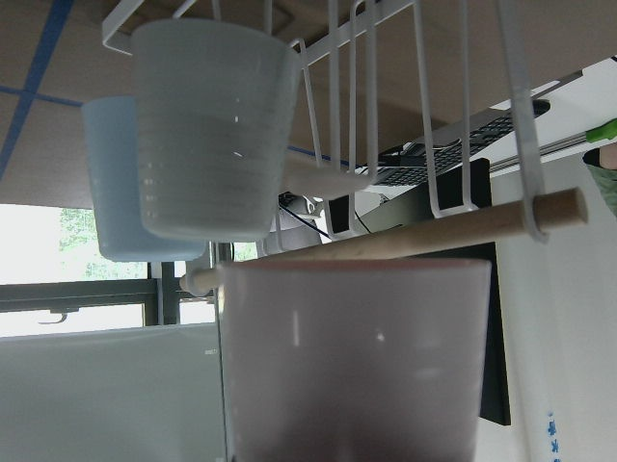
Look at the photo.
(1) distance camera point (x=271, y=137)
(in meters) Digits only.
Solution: 0.187
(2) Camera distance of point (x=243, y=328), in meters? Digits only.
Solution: 0.102
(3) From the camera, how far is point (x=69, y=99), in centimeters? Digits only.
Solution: 38.7
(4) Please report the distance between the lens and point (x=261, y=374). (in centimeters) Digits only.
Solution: 9.9
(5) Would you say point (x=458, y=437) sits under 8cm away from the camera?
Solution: No.
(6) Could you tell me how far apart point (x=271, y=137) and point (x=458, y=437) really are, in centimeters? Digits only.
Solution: 13.1
